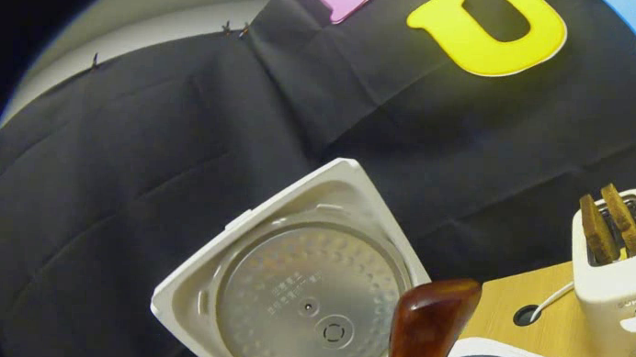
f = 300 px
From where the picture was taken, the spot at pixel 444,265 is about 74.1 cm away.
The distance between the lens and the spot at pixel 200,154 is 88.8 cm.
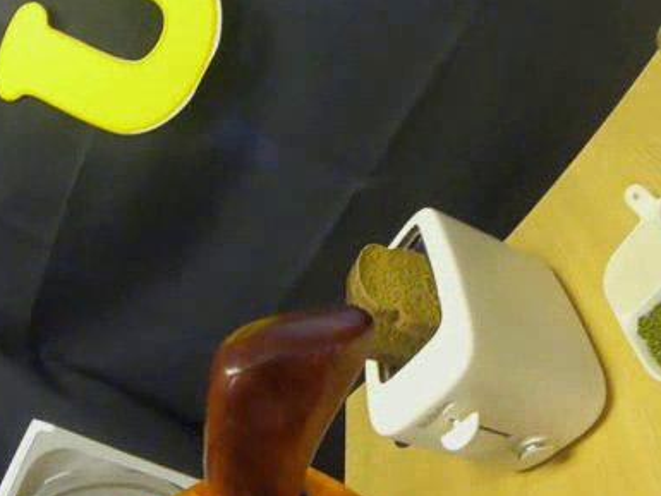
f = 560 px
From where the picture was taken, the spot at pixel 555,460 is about 42.9 cm away.
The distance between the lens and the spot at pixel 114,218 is 80.0 cm.
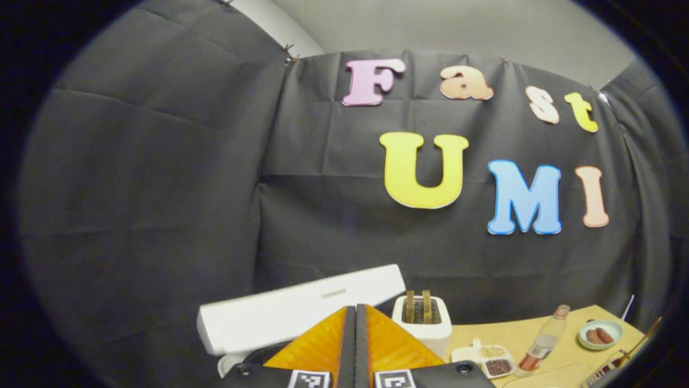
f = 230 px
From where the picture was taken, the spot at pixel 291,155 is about 101.1 cm away.
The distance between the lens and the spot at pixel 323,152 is 96.9 cm.
